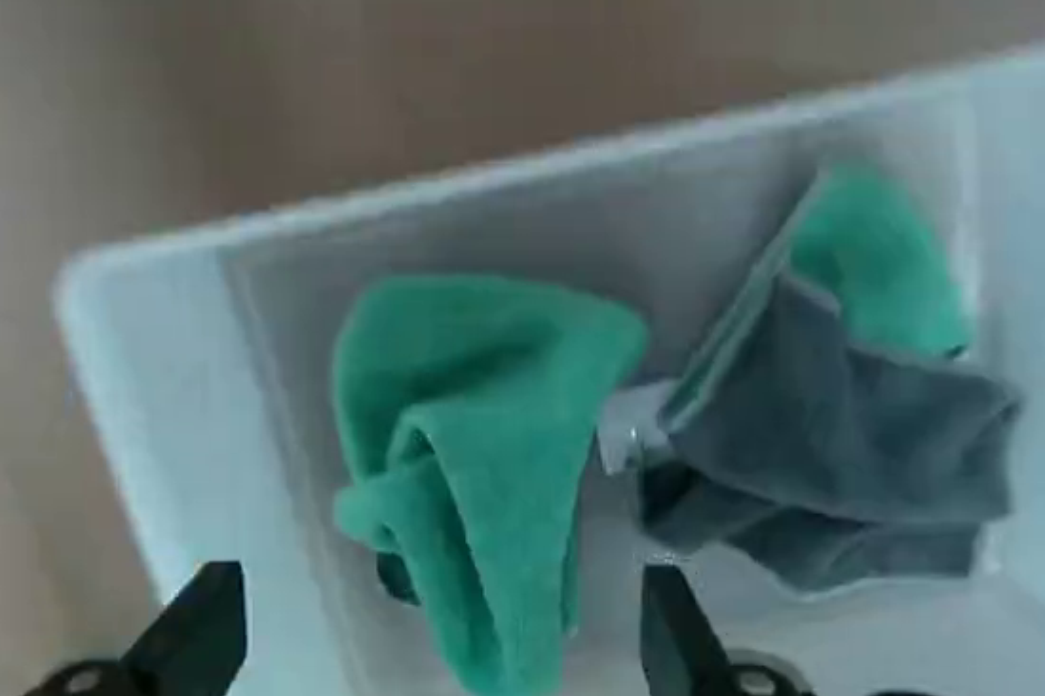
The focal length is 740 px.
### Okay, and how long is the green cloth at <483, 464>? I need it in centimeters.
~12.3 cm

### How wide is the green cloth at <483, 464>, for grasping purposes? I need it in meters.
~0.087 m

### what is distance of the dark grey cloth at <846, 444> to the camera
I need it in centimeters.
~26.1 cm

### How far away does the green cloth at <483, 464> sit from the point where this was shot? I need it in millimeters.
~248 mm

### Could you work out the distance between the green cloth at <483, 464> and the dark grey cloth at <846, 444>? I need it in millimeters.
~130 mm

